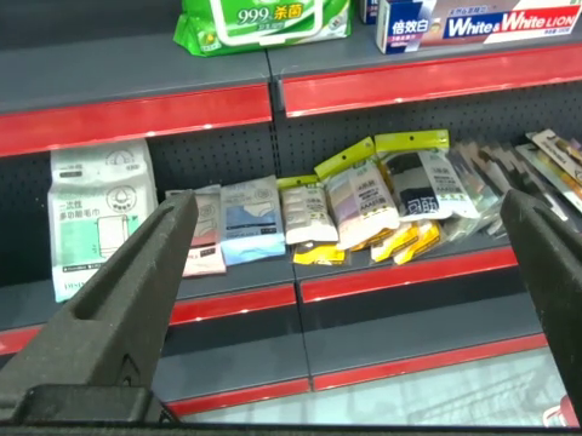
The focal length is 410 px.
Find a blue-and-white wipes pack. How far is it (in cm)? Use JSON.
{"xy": [251, 218], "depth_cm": 79.9}
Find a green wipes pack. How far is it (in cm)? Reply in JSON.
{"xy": [224, 26], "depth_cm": 43.7}
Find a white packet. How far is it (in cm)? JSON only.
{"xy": [103, 191], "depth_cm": 74.4}
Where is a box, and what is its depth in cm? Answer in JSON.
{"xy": [421, 24], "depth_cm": 43.6}
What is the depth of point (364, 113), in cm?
84.9
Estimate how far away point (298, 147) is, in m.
0.88
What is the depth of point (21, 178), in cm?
82.1
